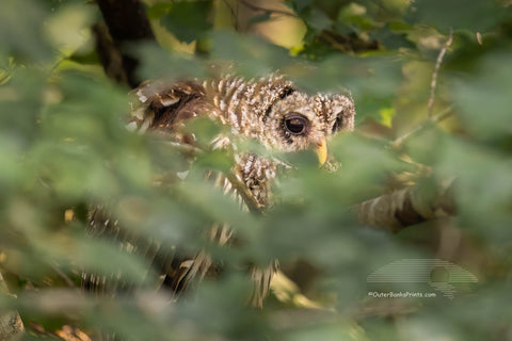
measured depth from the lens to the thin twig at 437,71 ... 41.7 inches
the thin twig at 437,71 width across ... 0.2 inches
